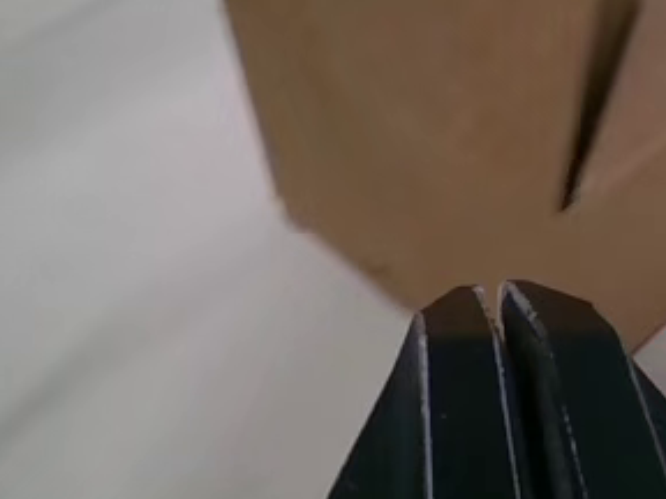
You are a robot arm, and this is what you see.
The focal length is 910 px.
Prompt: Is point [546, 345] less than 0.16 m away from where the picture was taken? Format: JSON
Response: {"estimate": true}

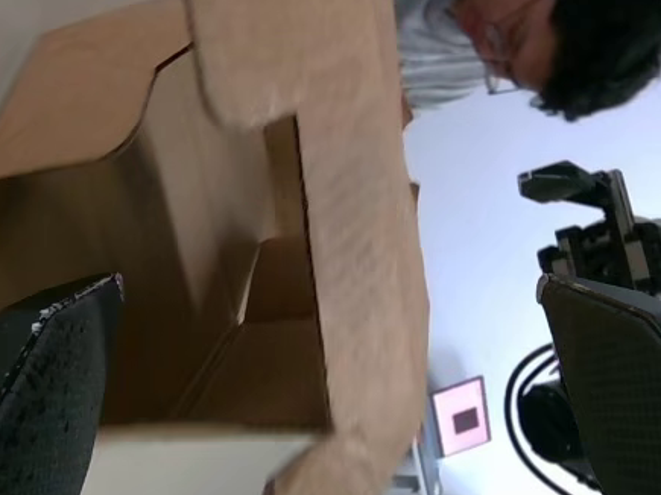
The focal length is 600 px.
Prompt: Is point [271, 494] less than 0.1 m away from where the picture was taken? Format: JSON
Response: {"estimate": true}

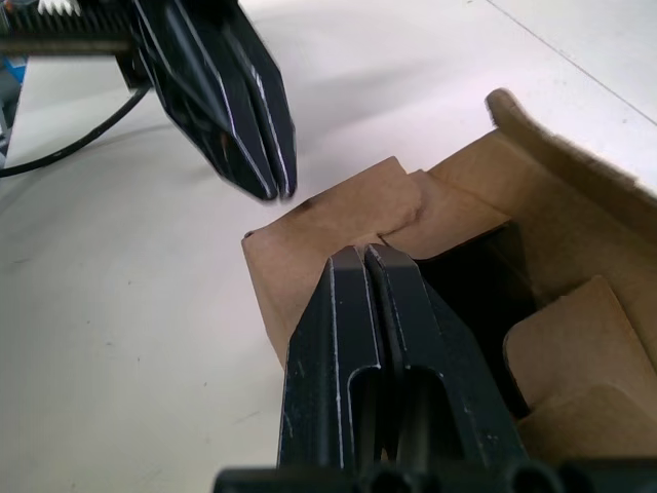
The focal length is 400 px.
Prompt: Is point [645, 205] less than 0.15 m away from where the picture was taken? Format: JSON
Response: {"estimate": true}

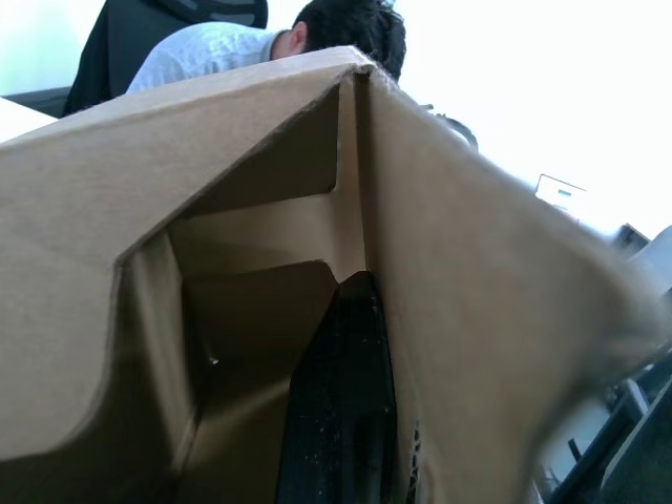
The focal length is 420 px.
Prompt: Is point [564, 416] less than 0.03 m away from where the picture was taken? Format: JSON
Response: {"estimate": false}

